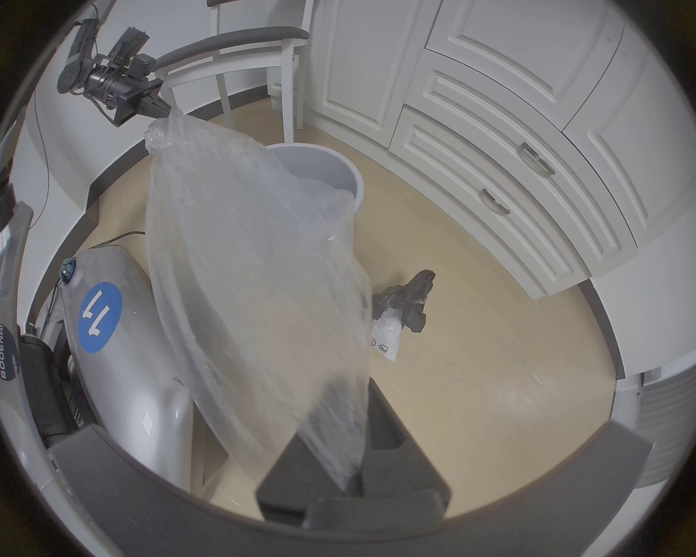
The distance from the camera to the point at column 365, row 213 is 55.8cm.
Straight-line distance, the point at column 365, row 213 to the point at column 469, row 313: 43.1cm.
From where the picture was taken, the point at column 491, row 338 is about 46.3cm away.
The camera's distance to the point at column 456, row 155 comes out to 45.0cm.
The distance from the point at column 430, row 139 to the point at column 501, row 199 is 28.2cm.
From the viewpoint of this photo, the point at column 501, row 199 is 43.5cm away.
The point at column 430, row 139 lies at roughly 47.0cm from the camera.
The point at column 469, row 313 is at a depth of 48.1cm.
